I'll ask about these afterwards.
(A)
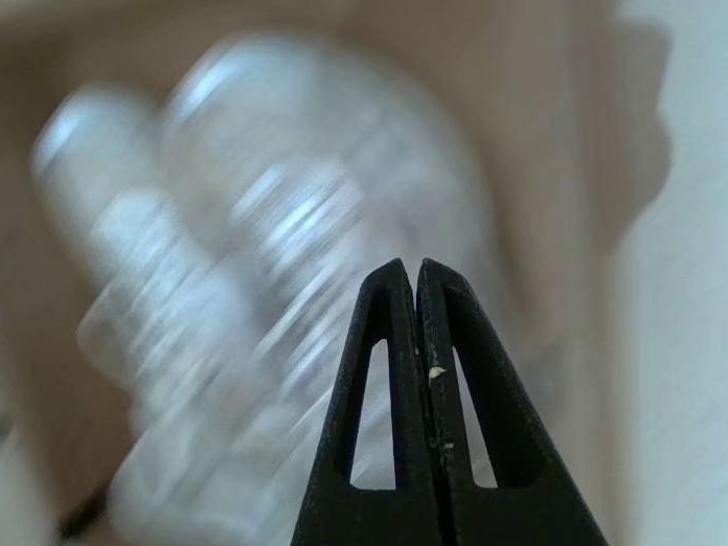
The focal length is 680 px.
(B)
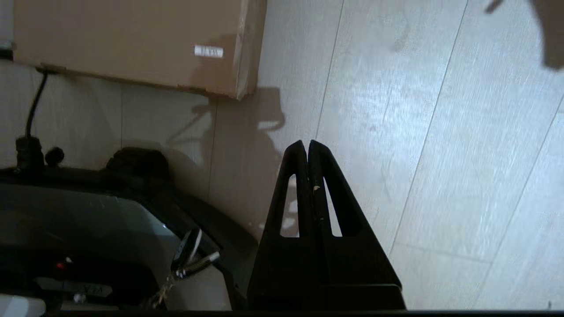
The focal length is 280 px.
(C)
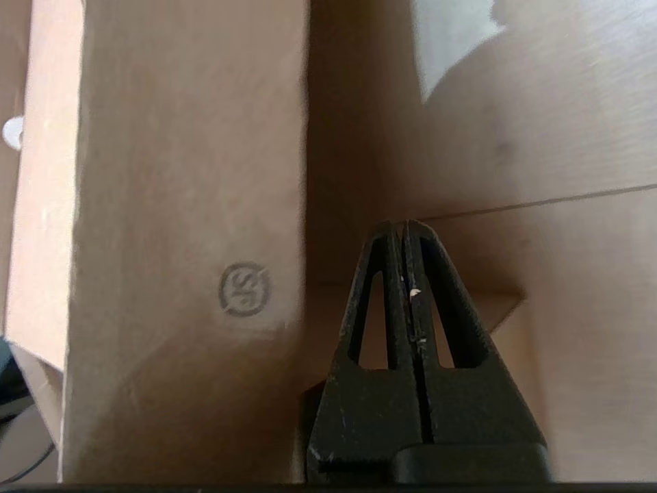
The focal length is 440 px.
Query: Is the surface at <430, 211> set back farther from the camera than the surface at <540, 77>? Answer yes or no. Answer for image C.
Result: Yes.
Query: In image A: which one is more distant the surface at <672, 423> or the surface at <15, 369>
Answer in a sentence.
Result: The surface at <15, 369> is the more distant one.
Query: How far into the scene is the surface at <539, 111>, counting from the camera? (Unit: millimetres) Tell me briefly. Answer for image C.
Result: 149 mm.
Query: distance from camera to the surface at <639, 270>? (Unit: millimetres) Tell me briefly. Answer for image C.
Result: Looks like 139 mm.
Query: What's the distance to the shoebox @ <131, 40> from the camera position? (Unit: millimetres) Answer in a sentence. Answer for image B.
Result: The camera is 423 mm from the shoebox @ <131, 40>.
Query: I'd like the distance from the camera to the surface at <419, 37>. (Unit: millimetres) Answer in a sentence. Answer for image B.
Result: I'd estimate 483 mm.
